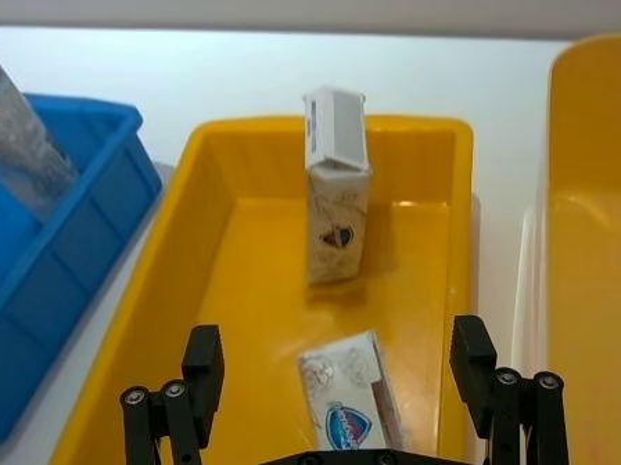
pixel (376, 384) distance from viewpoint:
20.3 cm.
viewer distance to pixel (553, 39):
48.1 cm.
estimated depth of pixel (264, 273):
37.0 cm.
